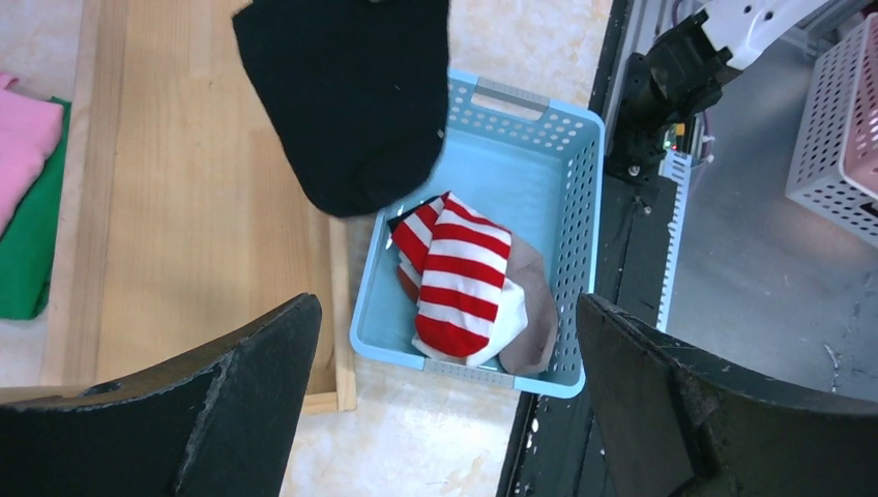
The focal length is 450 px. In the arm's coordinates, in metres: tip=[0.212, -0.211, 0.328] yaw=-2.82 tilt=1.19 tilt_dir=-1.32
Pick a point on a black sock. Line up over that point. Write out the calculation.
Black sock: pixel (343, 57)
Spot straight below the gripper: (401, 360)
Offset right in the image ≈ -0.041 m
Offset up in the image ≈ 0.099 m
Image right, in the arm's axes = (cos(yaw), sin(yaw)) = (cos(-2.82), sin(-2.82)) = (-0.949, -0.316)
Image up, in the arm's axes = (-sin(yaw), cos(yaw)) = (0.316, -0.949)
Move = offset right · image right + offset up · image up = -0.041 · (-0.949, -0.316) + 0.099 · (0.316, -0.949) = (0.070, -0.081) m
Goal = tip + move = (0.212, -0.211) + (0.070, -0.081) = (0.282, -0.292) m
Length of the move = √(0.070² + (-0.081)²) = 0.107 m
Lined up before the move (within 0.02 m)? 0.107 ≥ 0.02, so no
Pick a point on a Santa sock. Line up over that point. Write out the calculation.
Santa sock: pixel (467, 249)
Spot straight below the gripper: (401, 360)
Offset right in the image ≈ 0.058 m
Offset up in the image ≈ 0.100 m
Image right, in the arm's axes = (cos(yaw), sin(yaw)) = (cos(-2.82), sin(-2.82)) = (-0.949, -0.316)
Image up, in the arm's axes = (-sin(yaw), cos(yaw)) = (0.316, -0.949)
Move = offset right · image right + offset up · image up = 0.058 · (-0.949, -0.316) + 0.100 · (0.316, -0.949) = (-0.023, -0.113) m
Goal = tip + move = (0.212, -0.211) + (-0.023, -0.113) = (0.189, -0.324) m
Length of the move = √((-0.023)² + (-0.113)²) = 0.115 m
Lined up before the move (within 0.02 m)? 0.115 ≥ 0.02, so no
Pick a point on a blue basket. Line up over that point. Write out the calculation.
Blue basket: pixel (520, 166)
Spot straight below the gripper: (401, 360)
Offset right in the image ≈ 0.140 m
Offset up in the image ≈ 0.233 m
Image right, in the arm's axes = (cos(yaw), sin(yaw)) = (cos(-2.82), sin(-2.82)) = (-0.949, -0.316)
Image up, in the arm's axes = (-sin(yaw), cos(yaw)) = (0.316, -0.949)
Move = offset right · image right + offset up · image up = 0.140 · (-0.949, -0.316) + 0.233 · (0.316, -0.949) = (-0.059, -0.265) m
Goal = tip + move = (0.212, -0.211) + (-0.059, -0.265) = (0.153, -0.476) m
Length of the move = √((-0.059)² + (-0.265)²) = 0.271 m
Lined up before the move (within 0.02 m)? 0.271 ≥ 0.02, so no
